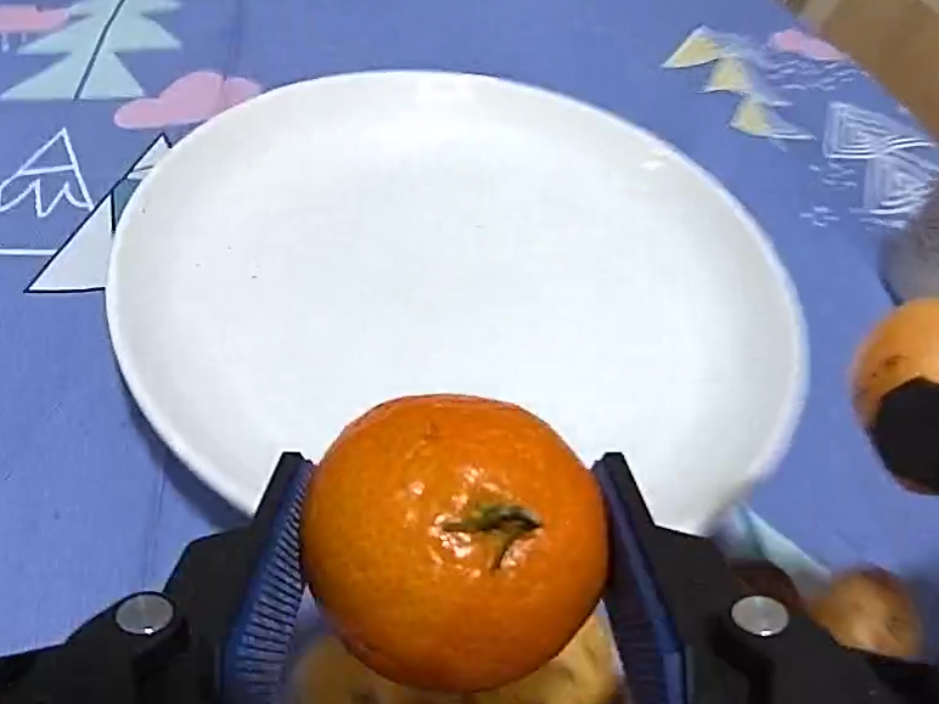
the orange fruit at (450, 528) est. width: 4.3 cm.
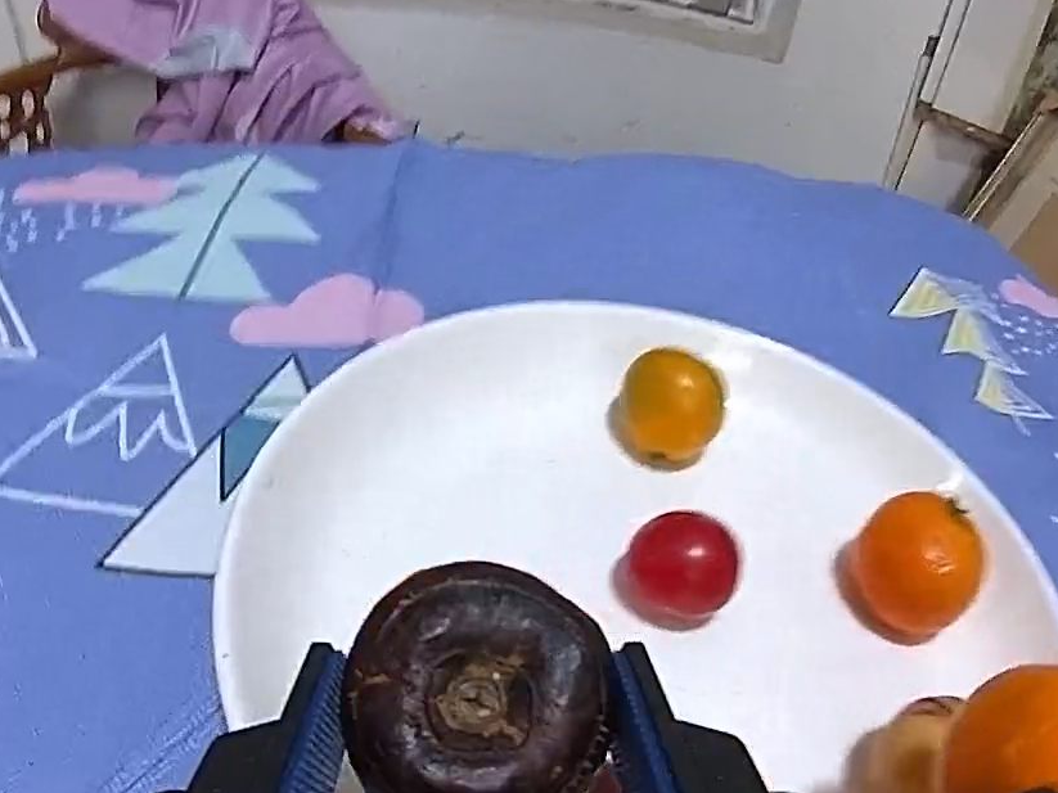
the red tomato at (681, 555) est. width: 3.2 cm.
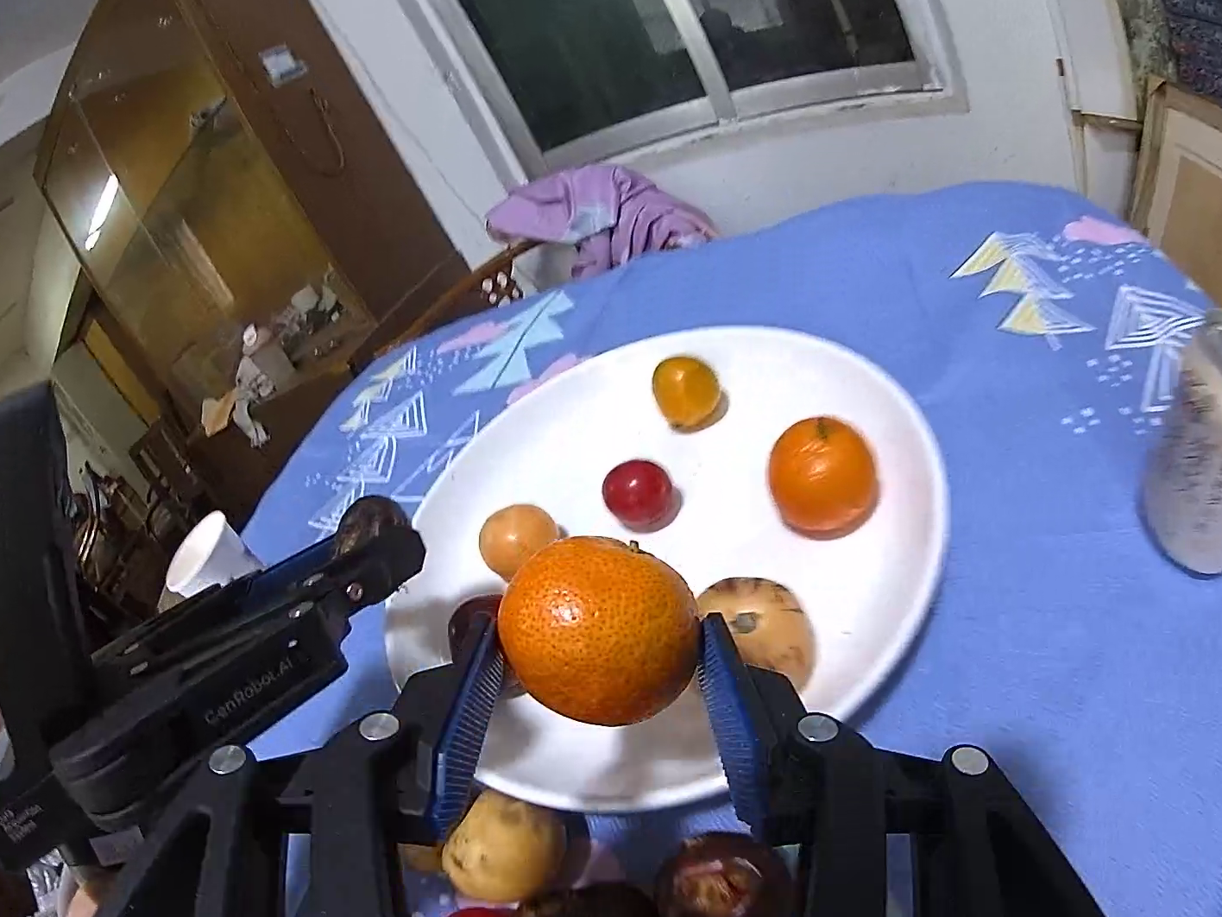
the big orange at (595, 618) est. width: 4.3 cm.
